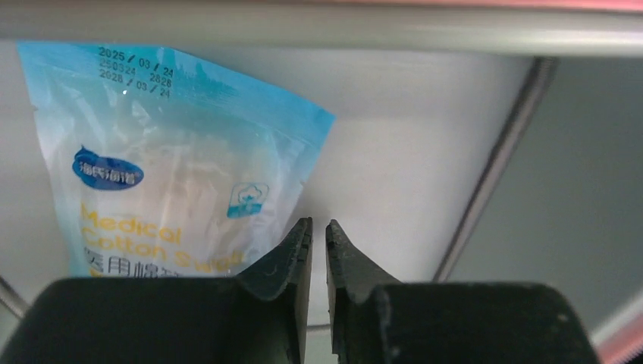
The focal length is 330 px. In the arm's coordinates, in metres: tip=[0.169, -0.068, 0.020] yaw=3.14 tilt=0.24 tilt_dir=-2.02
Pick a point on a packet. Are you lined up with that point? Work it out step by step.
Packet: at (181, 143)
Where the gripper would land: (316, 215)
Offset right in the image ≈ -0.047 m
Offset up in the image ≈ 0.049 m
Image right, in the arm's axes = (cos(yaw), sin(yaw)) = (cos(3.14), sin(3.14)) = (-1.000, 0.002)
Image up, in the arm's axes = (-sin(yaw), cos(yaw)) = (-0.002, -1.000)
Move = offset right × image right + offset up × image up = -0.047 × (-1.000, 0.002) + 0.049 × (-0.002, -1.000) = (0.047, -0.049) m
Goal = tip + move = (0.169, -0.068) + (0.047, -0.049) = (0.216, -0.117) m
Length of the move = √(0.047² + (-0.049)²) = 0.068 m
Lined up (within 0.02 m)? 0.068 ≥ 0.02, so no
